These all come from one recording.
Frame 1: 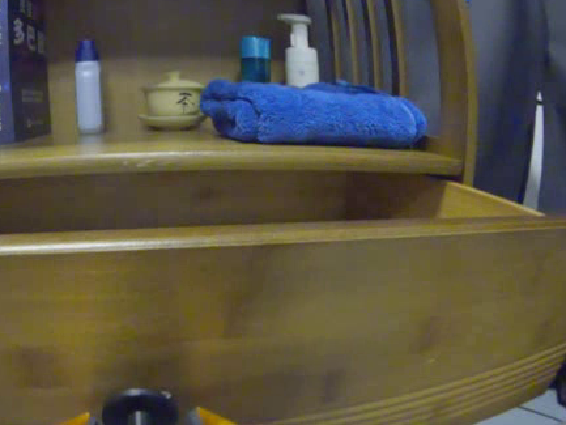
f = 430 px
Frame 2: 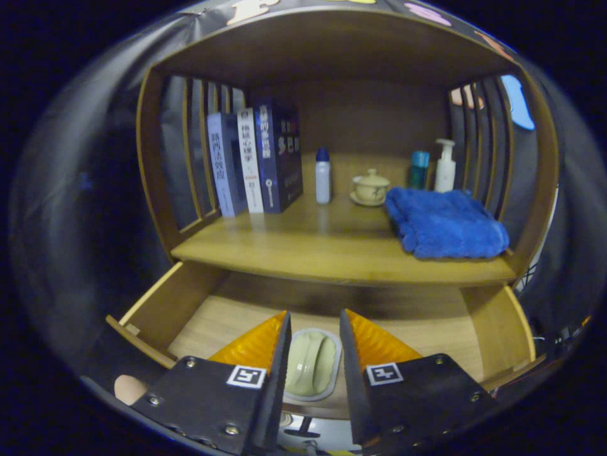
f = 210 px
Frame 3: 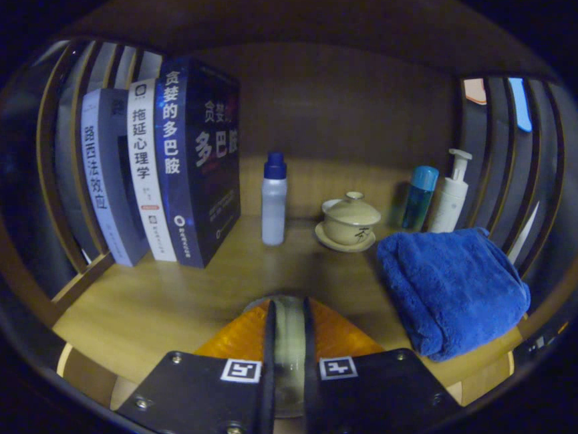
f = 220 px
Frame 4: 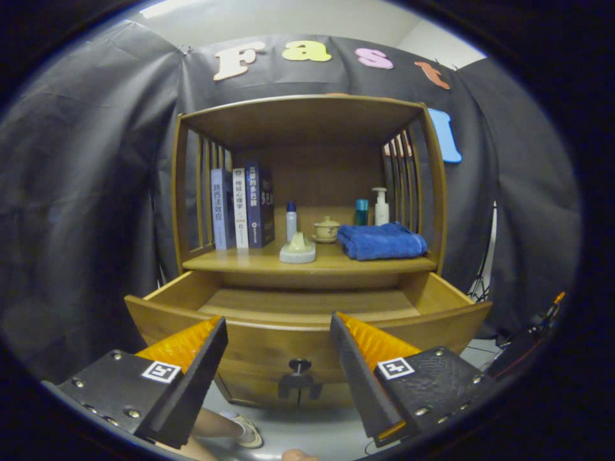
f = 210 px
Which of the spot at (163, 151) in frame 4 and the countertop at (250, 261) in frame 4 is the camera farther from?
The spot at (163, 151) in frame 4.

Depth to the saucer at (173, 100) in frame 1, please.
Approximately 486 millimetres.

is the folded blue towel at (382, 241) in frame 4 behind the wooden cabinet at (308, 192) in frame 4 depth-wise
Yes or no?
No.

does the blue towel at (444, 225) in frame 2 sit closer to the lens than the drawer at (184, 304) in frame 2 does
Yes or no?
Yes.

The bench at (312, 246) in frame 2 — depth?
Approximately 294 millimetres.

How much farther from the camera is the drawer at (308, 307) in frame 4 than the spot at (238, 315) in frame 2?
119 millimetres.

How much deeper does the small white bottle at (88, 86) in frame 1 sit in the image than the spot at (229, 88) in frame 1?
Approximately 62 millimetres.

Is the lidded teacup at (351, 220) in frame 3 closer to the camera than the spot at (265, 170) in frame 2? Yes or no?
Yes.

